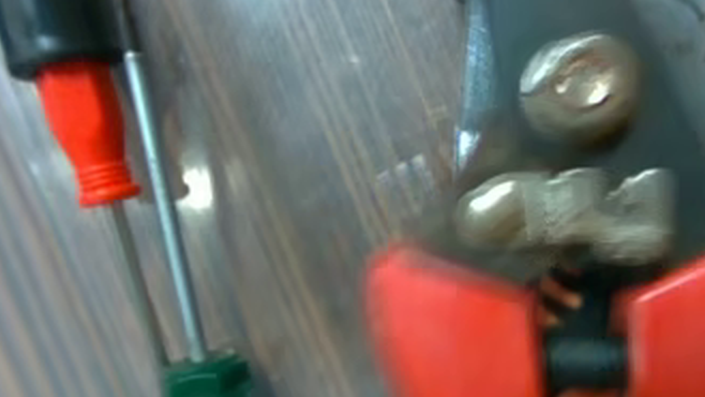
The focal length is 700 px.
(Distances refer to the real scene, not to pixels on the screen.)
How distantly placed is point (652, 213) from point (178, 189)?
0.278ft

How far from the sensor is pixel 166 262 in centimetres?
13.6

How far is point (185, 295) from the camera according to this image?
0.424 feet

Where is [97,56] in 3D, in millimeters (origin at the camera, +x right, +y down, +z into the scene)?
(-40, -22, 120)

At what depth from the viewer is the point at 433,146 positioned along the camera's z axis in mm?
119

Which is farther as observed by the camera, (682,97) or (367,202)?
(367,202)

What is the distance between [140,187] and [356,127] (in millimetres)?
43

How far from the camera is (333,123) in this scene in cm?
12.4

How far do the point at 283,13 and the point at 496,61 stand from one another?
0.044 meters

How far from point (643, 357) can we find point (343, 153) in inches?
2.43

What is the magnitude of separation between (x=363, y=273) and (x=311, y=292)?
0.035 feet

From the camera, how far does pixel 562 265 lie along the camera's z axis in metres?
0.093

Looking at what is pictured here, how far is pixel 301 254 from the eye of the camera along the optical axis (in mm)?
128

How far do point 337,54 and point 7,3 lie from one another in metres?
0.051

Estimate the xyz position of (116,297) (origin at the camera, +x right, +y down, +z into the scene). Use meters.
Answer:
(-0.045, 0.019, 0.141)

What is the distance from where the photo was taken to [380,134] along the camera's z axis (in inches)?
4.78

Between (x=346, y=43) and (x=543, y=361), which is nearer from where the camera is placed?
(x=543, y=361)

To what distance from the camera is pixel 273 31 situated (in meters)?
0.126

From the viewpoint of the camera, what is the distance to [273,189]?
0.128 metres

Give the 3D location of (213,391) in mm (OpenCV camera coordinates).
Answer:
(-24, 33, 123)

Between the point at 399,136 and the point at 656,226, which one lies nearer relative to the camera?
the point at 656,226
